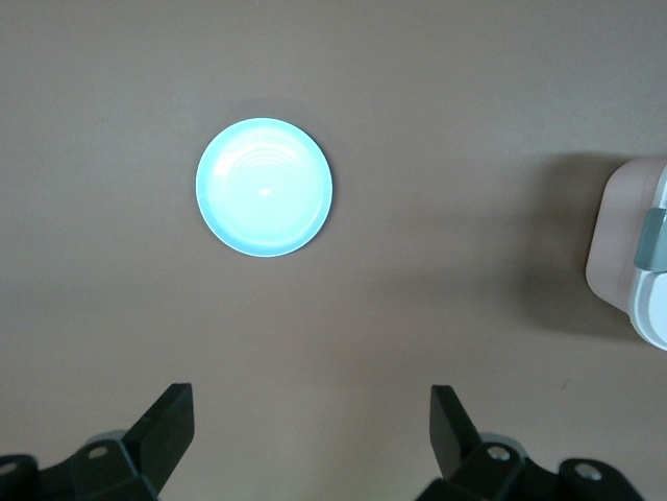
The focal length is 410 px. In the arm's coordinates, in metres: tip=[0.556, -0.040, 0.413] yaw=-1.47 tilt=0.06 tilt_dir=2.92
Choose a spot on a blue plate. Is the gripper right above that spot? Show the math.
Blue plate: pixel (265, 188)
Spot straight below the gripper: (335, 255)
Offset right in the image ≈ -0.095 m
Offset up in the image ≈ 0.096 m
Image right, in the arm's axes = (cos(yaw), sin(yaw)) = (cos(-1.47), sin(-1.47)) = (0.101, -0.995)
Image up, in the arm's axes = (-sin(yaw), cos(yaw)) = (0.995, 0.101)
Move = offset right × image right + offset up × image up = -0.095 × (0.101, -0.995) + 0.096 × (0.995, 0.101) = (0.086, 0.104) m
Goal = tip + move = (0.556, -0.040) + (0.086, 0.104) = (0.642, 0.064) m
Length of the move = √(0.086² + 0.104²) = 0.135 m
Lined up (within 0.02 m)? 0.135 ≥ 0.02, so no
